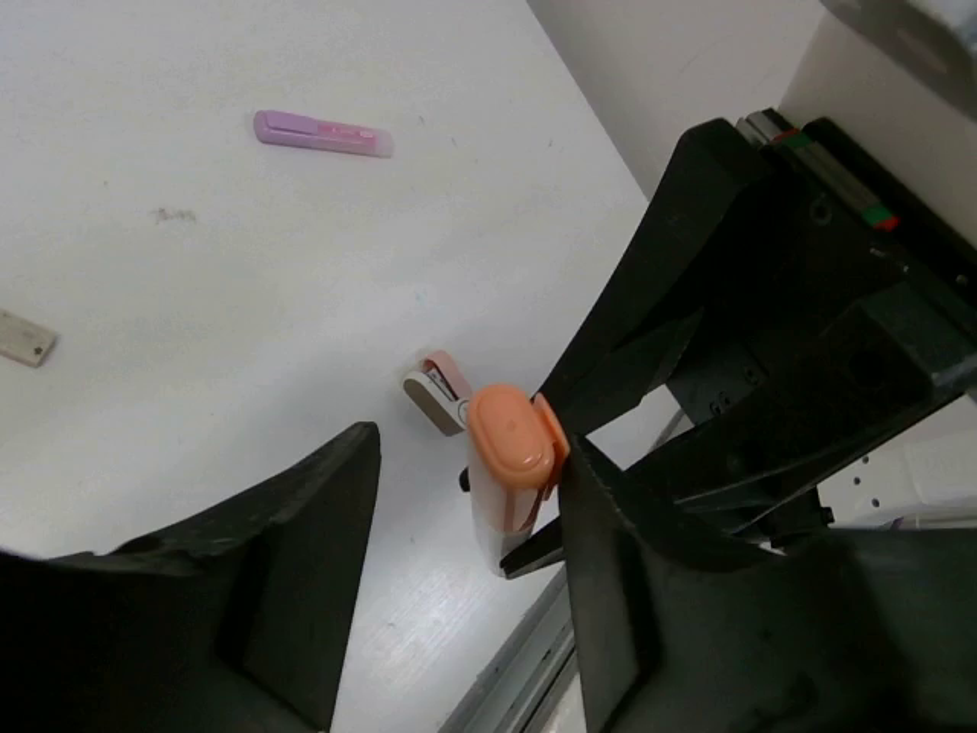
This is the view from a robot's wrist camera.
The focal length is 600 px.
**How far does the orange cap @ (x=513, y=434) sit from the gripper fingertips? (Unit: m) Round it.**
0.03

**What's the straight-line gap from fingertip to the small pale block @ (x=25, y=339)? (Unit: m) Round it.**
0.30

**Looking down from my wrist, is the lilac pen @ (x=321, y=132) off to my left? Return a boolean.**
True

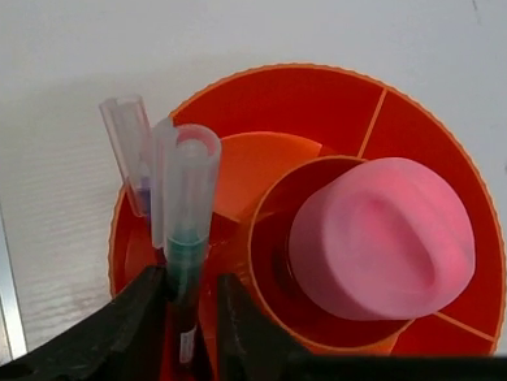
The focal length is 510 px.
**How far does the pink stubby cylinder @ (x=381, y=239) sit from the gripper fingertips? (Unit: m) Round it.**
0.06

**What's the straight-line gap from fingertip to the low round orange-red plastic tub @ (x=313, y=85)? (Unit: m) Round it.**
0.10

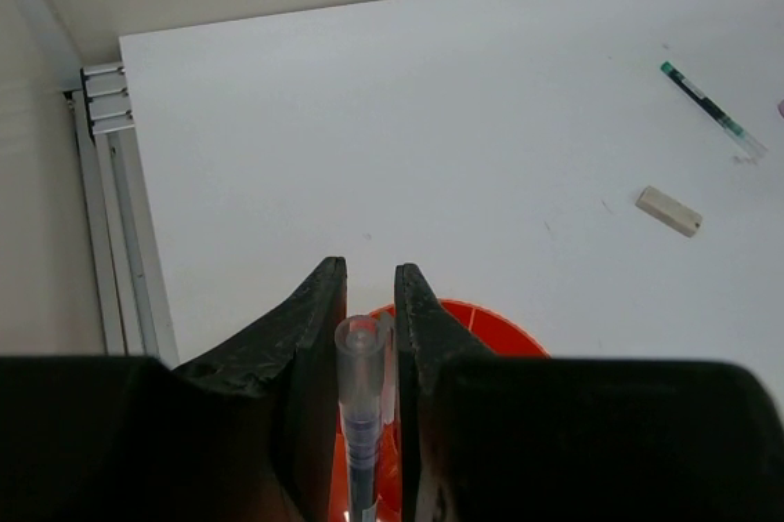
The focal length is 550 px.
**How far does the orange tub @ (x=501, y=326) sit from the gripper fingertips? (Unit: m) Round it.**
0.18

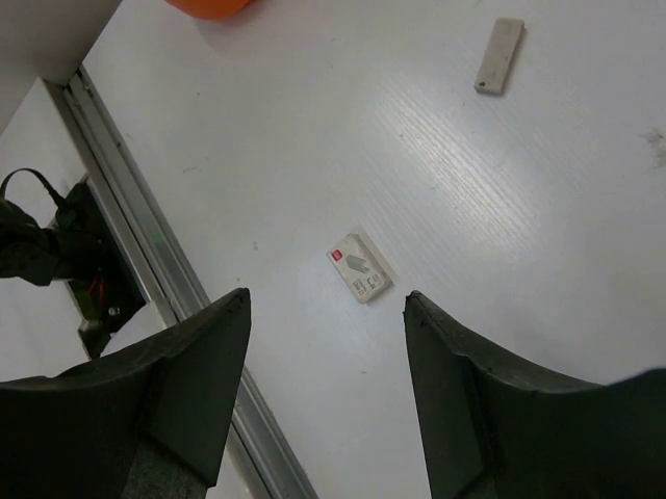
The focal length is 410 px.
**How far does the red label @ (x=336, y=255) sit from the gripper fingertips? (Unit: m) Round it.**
0.21

